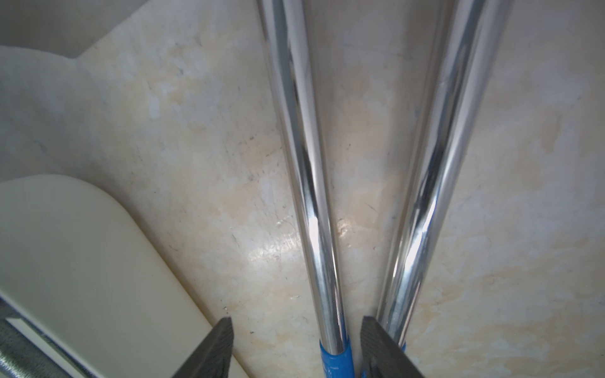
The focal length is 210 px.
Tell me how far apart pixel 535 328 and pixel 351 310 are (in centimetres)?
13.4

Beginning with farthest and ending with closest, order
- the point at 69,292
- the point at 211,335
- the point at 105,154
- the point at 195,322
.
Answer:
the point at 195,322
the point at 105,154
the point at 69,292
the point at 211,335

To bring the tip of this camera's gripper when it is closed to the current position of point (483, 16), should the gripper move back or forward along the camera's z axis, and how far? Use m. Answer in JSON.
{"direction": "back", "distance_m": 0.019}

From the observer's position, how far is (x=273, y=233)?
0.510 feet

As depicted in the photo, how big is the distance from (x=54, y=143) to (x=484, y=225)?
292 mm

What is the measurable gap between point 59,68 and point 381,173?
20.1cm

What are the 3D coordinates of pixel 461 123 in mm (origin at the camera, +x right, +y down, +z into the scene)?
(68, -29, 88)

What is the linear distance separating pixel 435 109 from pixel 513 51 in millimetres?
44

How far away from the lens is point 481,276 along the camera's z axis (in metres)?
0.145

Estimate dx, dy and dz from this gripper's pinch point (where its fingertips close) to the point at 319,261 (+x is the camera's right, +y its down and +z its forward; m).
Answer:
(0.012, -0.014, 0.037)

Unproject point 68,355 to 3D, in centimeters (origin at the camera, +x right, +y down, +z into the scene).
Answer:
(-11.3, 7.2, 10.4)

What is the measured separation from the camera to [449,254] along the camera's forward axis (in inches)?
5.58

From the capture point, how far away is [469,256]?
5.51 inches

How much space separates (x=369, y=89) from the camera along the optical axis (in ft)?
0.353

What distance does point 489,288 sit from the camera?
0.486 feet

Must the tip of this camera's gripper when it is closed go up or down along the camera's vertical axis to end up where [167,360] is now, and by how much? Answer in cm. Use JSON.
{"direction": "down", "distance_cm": 5.2}

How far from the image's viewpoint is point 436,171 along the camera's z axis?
9.8 cm

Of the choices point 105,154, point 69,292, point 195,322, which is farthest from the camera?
point 195,322

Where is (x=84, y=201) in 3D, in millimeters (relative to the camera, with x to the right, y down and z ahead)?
(-138, 2, 136)

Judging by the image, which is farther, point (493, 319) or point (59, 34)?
point (493, 319)

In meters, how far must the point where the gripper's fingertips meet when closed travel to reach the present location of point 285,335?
0.134

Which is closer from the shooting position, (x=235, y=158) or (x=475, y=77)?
(x=475, y=77)

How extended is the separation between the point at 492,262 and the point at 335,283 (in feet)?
0.341

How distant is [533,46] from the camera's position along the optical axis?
92 mm

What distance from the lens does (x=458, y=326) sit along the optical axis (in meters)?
0.168

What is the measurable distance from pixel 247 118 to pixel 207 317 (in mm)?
188
